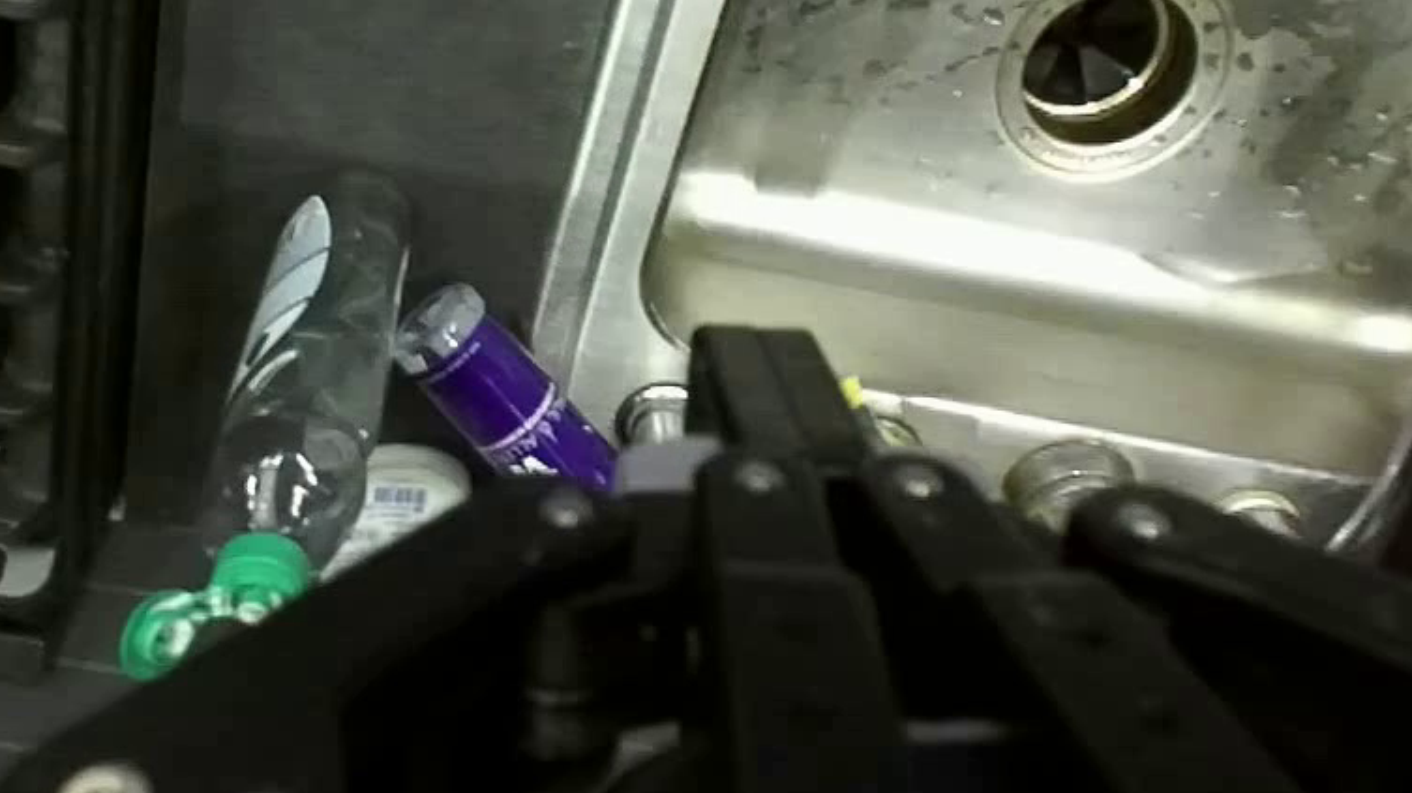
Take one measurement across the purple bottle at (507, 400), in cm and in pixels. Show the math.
Physical size ≈ 4.4 cm
Edges: (467, 436), (542, 371)
Size in pixels = sqrt((542 - 467)^2 + (436 - 371)^2) = 99 px
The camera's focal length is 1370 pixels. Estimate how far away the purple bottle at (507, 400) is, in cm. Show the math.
Depth = focal length * physical size / size in pixels = 1370 * 4.4 / 99 = 60.9 cm
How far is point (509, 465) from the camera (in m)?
0.614
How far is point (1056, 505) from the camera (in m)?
0.650
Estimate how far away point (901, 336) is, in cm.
70.3
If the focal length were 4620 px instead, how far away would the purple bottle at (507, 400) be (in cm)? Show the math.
Depth = focal length * physical size / size in pixels = 4620 * 4.4 / 99 = 205.3 cm
